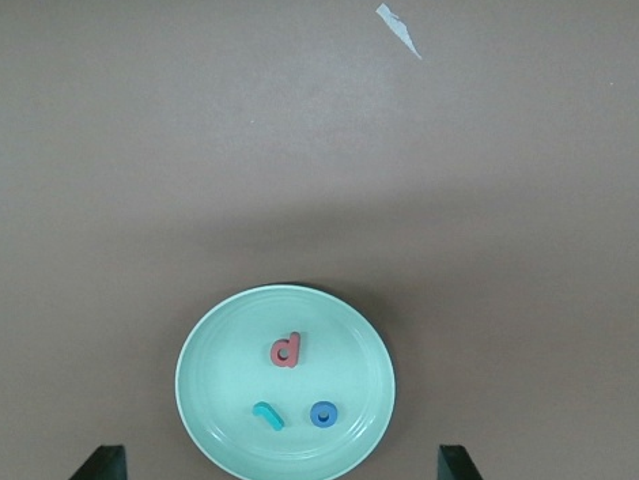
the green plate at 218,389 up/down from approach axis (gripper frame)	3.6 inches down
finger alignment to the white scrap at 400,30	3.1 inches to the right, 8.9 inches up
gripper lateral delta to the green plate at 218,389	3.3 inches to the left
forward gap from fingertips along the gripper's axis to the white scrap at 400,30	11.5 inches
